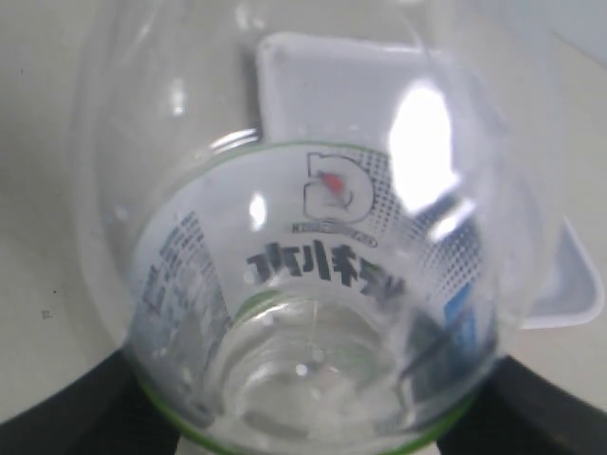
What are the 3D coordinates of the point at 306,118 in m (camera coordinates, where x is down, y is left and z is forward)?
(-0.059, -0.003, 0.305)

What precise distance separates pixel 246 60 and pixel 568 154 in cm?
24.7

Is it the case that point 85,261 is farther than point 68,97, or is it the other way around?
point 68,97

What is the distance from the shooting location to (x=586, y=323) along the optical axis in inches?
10.57

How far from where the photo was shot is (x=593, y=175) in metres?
0.34

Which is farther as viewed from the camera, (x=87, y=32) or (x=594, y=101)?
(x=594, y=101)

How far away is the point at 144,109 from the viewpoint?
289 mm

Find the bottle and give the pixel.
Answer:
(313, 285)

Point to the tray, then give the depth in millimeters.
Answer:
[569, 285], 280 millimeters

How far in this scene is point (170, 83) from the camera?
0.996 feet

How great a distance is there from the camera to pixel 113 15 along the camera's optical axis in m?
0.33

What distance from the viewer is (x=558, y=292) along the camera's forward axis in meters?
0.28

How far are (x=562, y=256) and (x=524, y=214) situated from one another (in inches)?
1.31

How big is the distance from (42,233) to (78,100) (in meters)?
0.09

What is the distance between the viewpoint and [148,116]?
286mm

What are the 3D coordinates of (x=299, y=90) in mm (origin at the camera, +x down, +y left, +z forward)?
(-80, 2, 317)

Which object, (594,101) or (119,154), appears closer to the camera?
(119,154)

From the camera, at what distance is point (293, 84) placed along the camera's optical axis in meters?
0.32

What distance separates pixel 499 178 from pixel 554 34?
0.707ft
